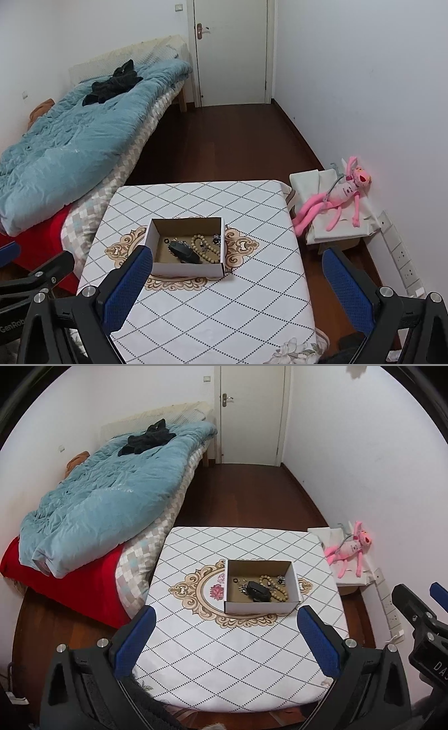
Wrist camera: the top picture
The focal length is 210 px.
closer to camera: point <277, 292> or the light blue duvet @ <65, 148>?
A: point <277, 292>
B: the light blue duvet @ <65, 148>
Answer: A
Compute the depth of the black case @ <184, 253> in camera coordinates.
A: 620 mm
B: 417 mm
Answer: B
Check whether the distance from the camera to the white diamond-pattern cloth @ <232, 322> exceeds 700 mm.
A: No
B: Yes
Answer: A
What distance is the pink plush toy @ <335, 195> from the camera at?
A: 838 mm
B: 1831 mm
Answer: A
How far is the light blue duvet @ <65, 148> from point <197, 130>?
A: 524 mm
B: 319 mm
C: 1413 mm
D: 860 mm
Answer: C
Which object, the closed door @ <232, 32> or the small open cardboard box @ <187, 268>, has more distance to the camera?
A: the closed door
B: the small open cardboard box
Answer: A
